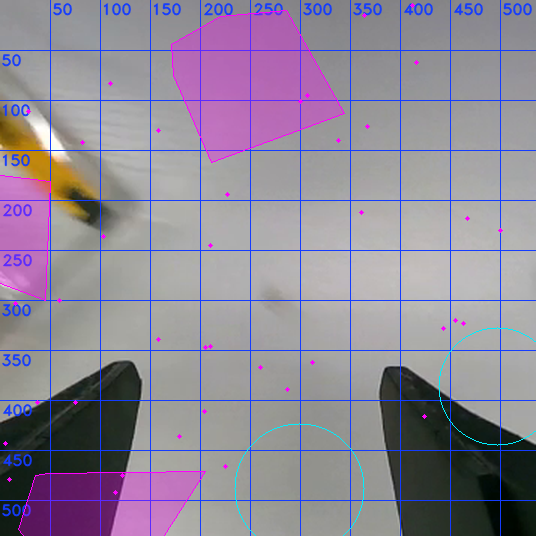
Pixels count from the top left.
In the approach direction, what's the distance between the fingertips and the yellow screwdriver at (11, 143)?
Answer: 141 mm.
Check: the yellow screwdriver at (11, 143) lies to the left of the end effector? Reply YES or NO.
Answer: YES.
